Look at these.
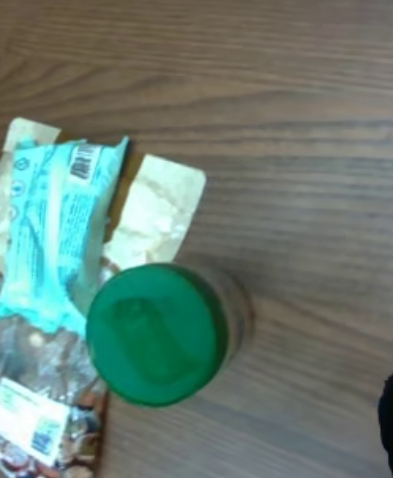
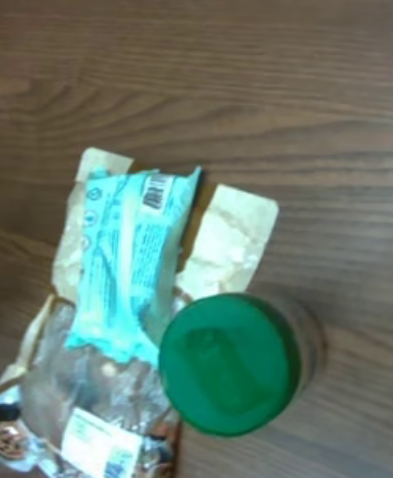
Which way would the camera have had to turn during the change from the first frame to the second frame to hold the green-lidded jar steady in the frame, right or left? right
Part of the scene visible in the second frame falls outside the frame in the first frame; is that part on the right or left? left
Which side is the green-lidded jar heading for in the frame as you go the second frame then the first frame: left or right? left
